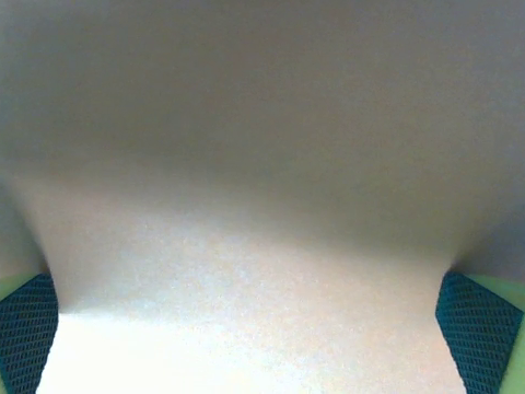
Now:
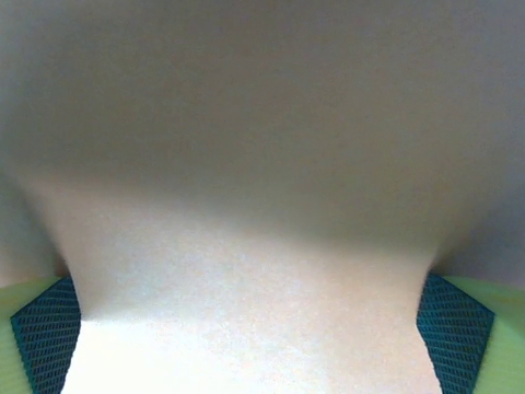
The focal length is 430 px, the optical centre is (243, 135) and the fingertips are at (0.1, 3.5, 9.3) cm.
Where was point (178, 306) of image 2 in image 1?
[169, 302]
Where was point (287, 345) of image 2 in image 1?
[292, 342]
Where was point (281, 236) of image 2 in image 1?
[284, 241]
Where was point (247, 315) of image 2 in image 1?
[247, 312]
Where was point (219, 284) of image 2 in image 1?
[215, 281]
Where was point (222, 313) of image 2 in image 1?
[219, 309]
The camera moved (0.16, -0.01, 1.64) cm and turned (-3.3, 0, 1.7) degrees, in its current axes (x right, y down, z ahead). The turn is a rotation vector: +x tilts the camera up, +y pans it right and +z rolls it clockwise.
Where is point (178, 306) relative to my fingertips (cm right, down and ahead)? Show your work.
Match in image 1: (169, 302)
Lens distortion: small
Without the rotation = (169, 302) rotated by (3.3, 0, -1.7) degrees = (175, 276)
Shift in y = 276 - 306 = -30 px
Pixels from centre = 276 - 135 = 141 px
Depth = (focal length * move down - pixels from centre * move ahead) / shift = (430 * (-0.01) - 141 * 1.64) / (-30) = (-4.3 - 231.24) / (-30) = -235.54 / (-30) = 7.9 cm
Right of the camera = (x - centre x) * depth / focal length = (178 - 243) * 7.9 / 430 = -1.2 cm
Down from the camera = (y - centre y) * depth / focal length = (306 - 135) * 7.9 / 430 = 3.1 cm
From the fingertips = (right, down, depth) - fingertips = (-1.2, 3.1, 7.9) - (0.1, 3.5, 9.3) = (-1.3, -0.4, -1.4) cm
If I closed now, would that point be between the fingertips? yes
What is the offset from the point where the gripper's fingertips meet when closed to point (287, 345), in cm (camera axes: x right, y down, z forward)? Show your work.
Match in image 1: (292, 342)
Lens distortion: small
Without the rotation = (292, 342) rotated by (3.3, 0, -1.7) degrees = (296, 311)
Shift in y = 311 - 345 = -34 px
Pixels from centre = 311 - 135 = 176 px
Depth = (focal length * move down - pixels from centre * move ahead) / shift = (430 * (-0.01) - 176 * 1.64) / (-34) = (-4.3 - 288.64) / (-34) = -292.94 / (-34) = 8.6 cm
Right of the camera = (x - centre x) * depth / focal length = (287 - 243) * 8.6 / 430 = 0.9 cm
Down from the camera = (y - centre y) * depth / focal length = (345 - 135) * 8.6 / 430 = 4.2 cm
From the fingertips = (right, down, depth) - fingertips = (0.9, 4.2, 8.6) - (0.1, 3.5, 9.3) = (0.8, 0.7, -0.7) cm
If I closed now, would that point be between the fingertips? yes
